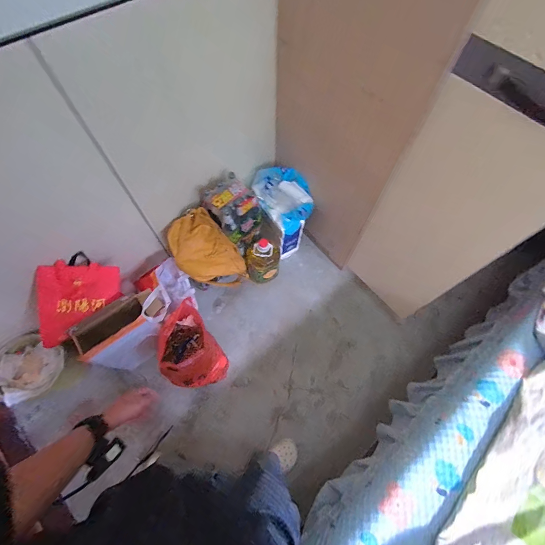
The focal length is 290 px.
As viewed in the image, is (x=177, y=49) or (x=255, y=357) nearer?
(x=177, y=49)

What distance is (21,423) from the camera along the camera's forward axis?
3.885 ft

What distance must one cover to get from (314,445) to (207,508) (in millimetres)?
948

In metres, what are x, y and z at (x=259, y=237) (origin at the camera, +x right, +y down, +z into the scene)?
(-0.066, -0.174, 1.446)

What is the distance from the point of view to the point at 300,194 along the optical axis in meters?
1.34

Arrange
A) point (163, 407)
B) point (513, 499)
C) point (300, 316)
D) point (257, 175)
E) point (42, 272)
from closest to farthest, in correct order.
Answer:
point (513, 499) < point (42, 272) < point (163, 407) < point (257, 175) < point (300, 316)

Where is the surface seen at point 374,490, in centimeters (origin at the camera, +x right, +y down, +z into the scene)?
(28.3, 60.3, 81.0)

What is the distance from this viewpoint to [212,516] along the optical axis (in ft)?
1.49

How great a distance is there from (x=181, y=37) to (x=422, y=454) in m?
1.34

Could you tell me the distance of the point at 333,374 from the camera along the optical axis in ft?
4.54

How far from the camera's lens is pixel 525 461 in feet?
2.60

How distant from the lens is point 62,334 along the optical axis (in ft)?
3.30

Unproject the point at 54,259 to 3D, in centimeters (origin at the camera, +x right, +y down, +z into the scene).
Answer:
(-77.5, -4.6, 103.9)

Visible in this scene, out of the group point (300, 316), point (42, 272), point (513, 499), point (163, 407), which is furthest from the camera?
point (300, 316)

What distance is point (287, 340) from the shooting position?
140.3cm

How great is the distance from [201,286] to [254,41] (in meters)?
0.99

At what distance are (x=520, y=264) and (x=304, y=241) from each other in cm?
93.9

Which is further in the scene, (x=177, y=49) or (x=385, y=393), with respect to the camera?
(x=385, y=393)

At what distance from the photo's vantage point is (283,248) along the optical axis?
1504 millimetres

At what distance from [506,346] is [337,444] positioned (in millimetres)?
783

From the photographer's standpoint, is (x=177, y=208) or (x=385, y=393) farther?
(x=385, y=393)

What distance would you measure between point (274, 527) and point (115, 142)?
1024mm

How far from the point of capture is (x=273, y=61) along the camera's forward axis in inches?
41.11
